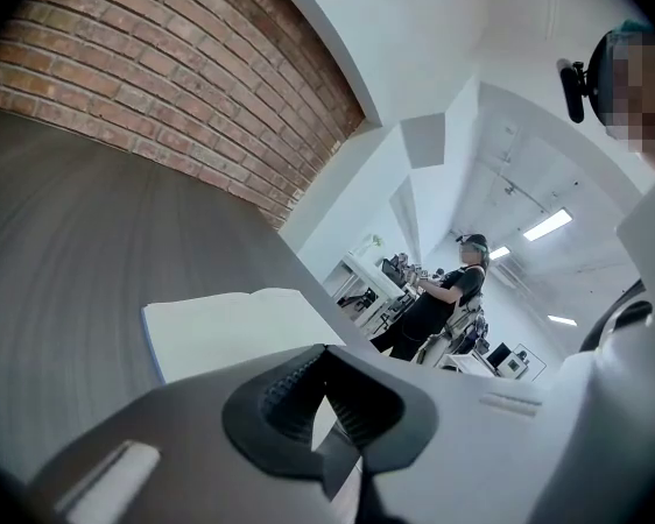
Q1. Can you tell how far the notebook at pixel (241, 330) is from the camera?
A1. 194 millimetres

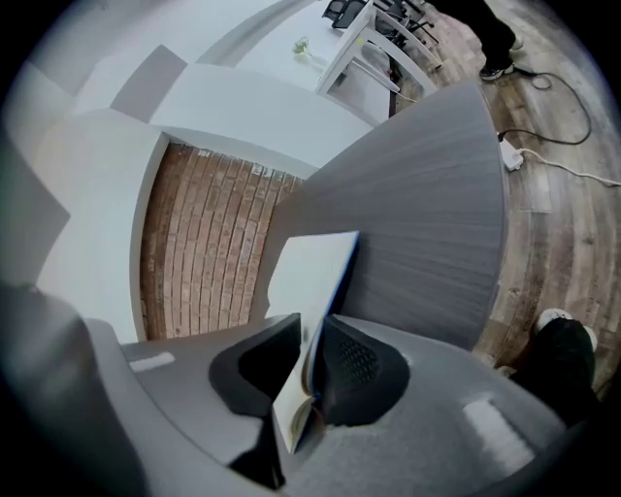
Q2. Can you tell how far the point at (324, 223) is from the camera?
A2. 168 millimetres

